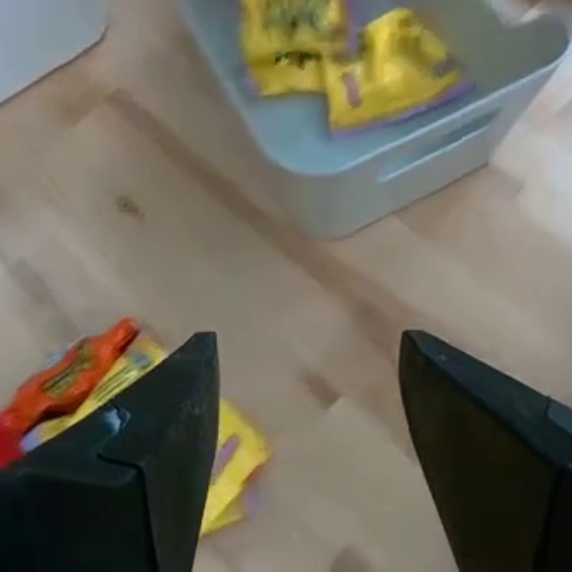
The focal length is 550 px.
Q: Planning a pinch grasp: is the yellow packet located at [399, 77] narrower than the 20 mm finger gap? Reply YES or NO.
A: NO
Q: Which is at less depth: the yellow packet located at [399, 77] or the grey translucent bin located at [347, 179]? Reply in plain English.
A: Measured from the camera, the closer of the yellow packet located at [399, 77] and the grey translucent bin located at [347, 179] is the grey translucent bin.
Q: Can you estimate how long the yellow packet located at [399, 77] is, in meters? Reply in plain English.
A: The physical length of the yellow packet located at [399, 77] comes to roughly 0.074 m.
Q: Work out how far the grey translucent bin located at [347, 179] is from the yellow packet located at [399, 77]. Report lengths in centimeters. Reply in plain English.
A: Between the grey translucent bin located at [347, 179] and the yellow packet located at [399, 77], the distance is 10.6 cm.
